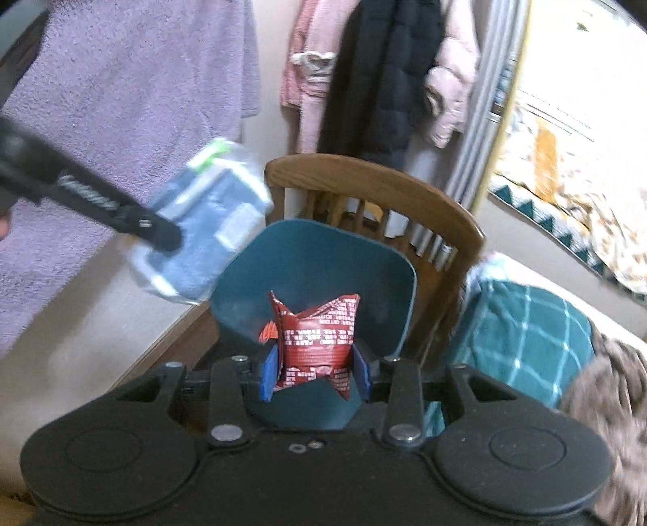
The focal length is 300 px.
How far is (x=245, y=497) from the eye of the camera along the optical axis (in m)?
0.039

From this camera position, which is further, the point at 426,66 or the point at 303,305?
the point at 426,66

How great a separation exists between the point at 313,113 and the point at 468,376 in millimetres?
1115

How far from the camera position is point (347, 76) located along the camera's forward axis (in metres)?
0.813

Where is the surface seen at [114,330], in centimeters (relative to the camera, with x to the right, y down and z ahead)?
(-61.8, 17.3, 76.3)

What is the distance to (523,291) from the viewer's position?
545 mm

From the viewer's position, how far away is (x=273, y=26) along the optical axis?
74.1 centimetres

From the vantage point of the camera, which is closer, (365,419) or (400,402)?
(400,402)

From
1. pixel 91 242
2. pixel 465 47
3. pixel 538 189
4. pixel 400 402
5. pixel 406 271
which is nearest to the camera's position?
pixel 400 402

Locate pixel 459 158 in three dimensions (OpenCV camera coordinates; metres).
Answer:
(0.599, -0.485, 1.085)

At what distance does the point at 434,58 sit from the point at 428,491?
104.2 cm

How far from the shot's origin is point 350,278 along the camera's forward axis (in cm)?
46.5

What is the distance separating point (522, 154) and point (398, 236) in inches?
32.54

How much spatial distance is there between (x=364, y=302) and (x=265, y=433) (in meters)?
0.423

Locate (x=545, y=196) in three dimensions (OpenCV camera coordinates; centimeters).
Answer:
(107.9, -36.9, 107.9)

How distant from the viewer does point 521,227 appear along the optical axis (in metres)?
1.202

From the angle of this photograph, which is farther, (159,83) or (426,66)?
(426,66)

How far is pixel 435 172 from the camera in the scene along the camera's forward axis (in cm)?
128.7

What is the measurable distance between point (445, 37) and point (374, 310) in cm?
90.8

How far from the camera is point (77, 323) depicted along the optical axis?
0.617 m

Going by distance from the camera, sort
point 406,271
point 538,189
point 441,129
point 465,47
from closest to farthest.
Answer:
point 406,271, point 465,47, point 441,129, point 538,189

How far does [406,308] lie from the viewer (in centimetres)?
32.9

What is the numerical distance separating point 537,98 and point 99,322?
243.8cm
